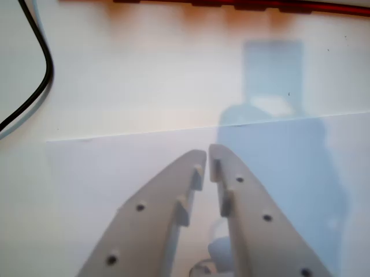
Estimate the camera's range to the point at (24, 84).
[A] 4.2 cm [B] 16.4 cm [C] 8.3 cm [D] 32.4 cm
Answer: B
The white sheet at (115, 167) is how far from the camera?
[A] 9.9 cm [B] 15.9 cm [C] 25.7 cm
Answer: B
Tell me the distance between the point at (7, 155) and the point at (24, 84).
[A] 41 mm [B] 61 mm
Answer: B
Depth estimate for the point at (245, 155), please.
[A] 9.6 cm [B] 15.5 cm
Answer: B
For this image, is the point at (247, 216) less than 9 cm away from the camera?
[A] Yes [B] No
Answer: A
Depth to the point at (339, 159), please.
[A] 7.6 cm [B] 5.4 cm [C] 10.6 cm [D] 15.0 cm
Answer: D
